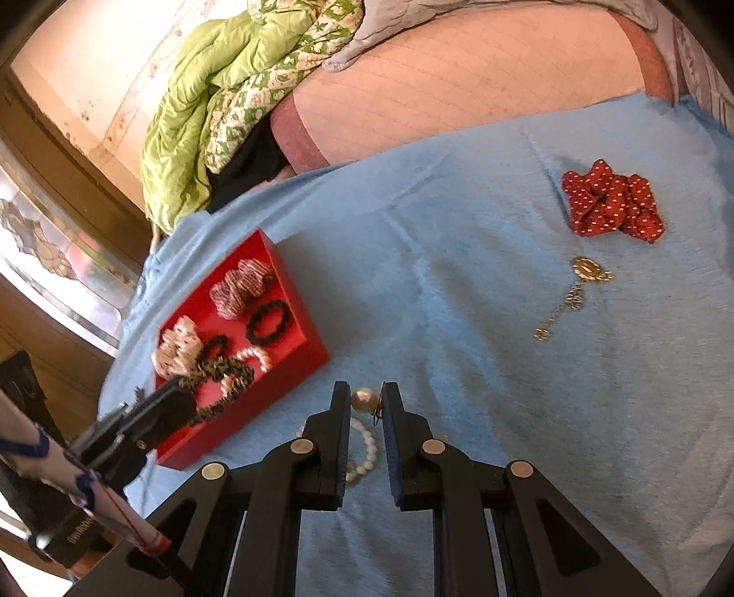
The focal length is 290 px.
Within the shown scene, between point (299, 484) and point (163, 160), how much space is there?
0.766 meters

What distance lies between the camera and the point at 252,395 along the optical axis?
21.8cm

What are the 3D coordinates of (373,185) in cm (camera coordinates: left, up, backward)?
(-0.9, 15.1, -36.6)

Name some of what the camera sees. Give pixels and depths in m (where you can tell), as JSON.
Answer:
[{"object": "red polka-dot scrunchie", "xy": [612, 205]}, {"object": "tray", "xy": [292, 292]}, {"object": "gold chain", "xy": [572, 297]}, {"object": "pearl earring", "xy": [363, 399], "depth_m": 0.115}]

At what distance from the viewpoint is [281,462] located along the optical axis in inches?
2.64

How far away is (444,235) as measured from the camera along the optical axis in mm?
252

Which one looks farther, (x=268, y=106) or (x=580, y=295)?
(x=268, y=106)

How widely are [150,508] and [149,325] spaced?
14.75 inches

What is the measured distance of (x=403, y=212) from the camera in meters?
0.298

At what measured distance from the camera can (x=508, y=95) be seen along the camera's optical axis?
324 millimetres

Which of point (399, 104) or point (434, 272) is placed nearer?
point (434, 272)

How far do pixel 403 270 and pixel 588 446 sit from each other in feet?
0.654

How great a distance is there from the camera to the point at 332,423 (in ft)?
0.289

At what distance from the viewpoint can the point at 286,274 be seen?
321 mm

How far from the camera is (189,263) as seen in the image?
1.637 feet

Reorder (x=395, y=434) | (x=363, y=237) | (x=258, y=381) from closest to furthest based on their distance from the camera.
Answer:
(x=395, y=434) < (x=258, y=381) < (x=363, y=237)

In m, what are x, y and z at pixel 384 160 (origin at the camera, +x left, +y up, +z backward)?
(-0.026, 0.209, -0.403)

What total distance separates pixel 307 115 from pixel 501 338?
47.8 centimetres
